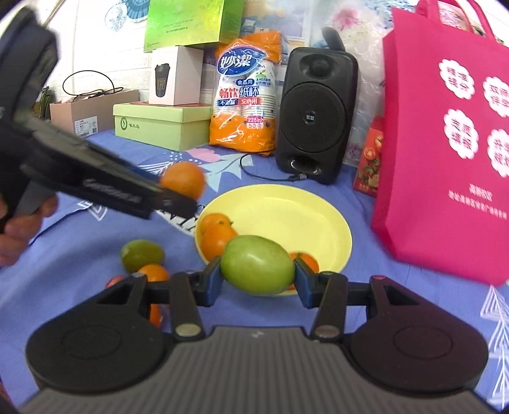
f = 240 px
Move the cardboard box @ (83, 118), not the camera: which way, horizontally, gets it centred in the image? right
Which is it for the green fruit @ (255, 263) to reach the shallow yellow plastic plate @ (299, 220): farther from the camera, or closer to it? farther
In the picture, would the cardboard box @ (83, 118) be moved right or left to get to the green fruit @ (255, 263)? right
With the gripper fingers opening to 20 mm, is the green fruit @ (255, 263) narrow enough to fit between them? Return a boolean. false
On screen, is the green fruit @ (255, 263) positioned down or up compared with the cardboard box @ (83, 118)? down
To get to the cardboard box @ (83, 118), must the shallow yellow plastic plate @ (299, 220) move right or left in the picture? left
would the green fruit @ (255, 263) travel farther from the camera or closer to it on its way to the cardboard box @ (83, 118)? farther
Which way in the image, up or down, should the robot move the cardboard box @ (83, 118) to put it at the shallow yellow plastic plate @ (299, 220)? down
